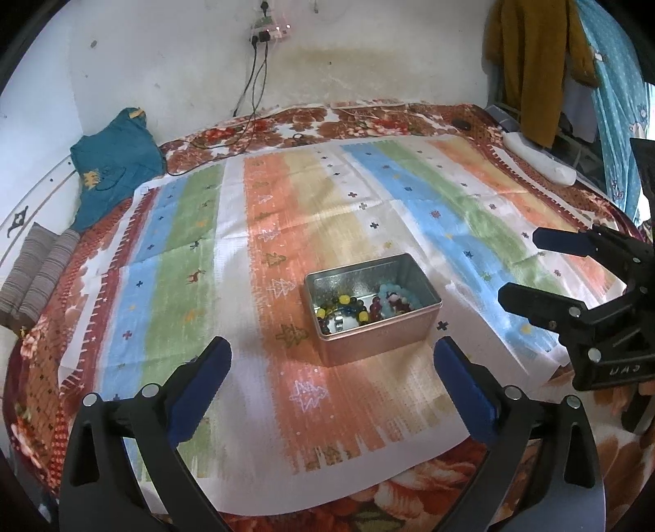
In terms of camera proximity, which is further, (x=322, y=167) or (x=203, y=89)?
(x=203, y=89)

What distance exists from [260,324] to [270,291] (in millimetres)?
58

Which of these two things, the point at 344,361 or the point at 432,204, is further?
the point at 432,204

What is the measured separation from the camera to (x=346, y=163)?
65.8 cm

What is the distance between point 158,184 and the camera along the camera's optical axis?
0.664 meters

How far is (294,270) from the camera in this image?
395 millimetres

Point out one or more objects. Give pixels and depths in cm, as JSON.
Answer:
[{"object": "mat", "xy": [287, 229], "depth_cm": 46.6}]

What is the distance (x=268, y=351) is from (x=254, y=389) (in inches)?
2.06

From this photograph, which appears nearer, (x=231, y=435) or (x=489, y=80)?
(x=231, y=435)

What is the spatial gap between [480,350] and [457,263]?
0.552 ft

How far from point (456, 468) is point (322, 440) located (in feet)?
0.476

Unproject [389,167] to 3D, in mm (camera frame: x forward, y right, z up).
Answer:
(641, 159, 280)

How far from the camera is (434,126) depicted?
899mm

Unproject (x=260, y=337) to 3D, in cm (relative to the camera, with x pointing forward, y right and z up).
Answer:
(30.3, -9.0, -8.5)

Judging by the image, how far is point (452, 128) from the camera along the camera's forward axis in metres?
0.906

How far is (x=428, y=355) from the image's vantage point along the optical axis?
0.279 meters

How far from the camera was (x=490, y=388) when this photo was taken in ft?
0.219

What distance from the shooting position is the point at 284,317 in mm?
327
